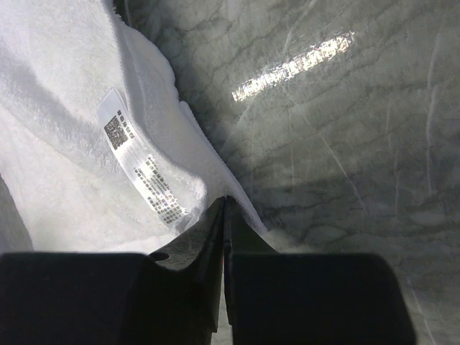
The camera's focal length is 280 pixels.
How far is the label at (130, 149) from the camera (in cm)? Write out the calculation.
Physical size ≈ 8.8 cm
Endpoints: (103, 100), (173, 224)
Size in the image = sqrt((173 - 103)^2 + (224 - 100)^2) = 142 px
Distance from the camera = focal length * physical size / size in the image = 280 * 8.8 / 142 = 17.4 cm
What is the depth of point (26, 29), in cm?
18.5
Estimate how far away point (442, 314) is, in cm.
10.7
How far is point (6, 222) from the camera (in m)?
0.556
